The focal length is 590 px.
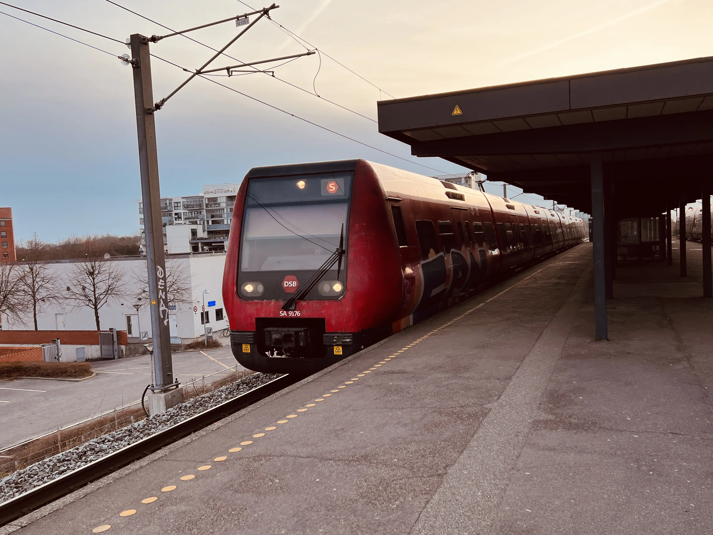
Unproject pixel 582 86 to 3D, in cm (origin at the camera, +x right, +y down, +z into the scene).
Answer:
(310, -247, 795)

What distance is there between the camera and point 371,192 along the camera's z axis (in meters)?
9.09

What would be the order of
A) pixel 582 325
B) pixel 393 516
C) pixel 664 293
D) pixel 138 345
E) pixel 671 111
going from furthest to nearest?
pixel 138 345 > pixel 664 293 > pixel 582 325 > pixel 671 111 > pixel 393 516

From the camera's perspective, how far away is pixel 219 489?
4484 millimetres

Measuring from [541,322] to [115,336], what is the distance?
32.8m

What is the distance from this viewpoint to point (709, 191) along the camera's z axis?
50.1 ft

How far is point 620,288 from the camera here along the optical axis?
56.7 ft

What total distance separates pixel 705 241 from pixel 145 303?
3657 centimetres

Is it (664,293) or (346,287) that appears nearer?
(346,287)

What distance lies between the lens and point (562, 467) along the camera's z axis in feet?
14.7

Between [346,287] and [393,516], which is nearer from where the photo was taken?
[393,516]

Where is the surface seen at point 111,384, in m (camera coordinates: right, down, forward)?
(-11.20, 5.38, 27.23)

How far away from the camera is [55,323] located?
47.9 metres

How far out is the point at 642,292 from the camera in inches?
621

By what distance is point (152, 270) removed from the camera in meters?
9.61

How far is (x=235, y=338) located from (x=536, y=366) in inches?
180

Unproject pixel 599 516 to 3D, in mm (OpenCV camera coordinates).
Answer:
(1561, 1601, 3692)

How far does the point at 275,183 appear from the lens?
31.1 ft

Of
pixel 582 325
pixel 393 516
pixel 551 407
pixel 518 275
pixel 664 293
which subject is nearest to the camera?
pixel 393 516

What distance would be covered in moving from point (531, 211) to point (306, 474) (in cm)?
2484

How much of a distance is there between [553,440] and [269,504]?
8.18ft

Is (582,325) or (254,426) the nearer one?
(254,426)

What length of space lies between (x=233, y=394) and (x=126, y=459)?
363cm
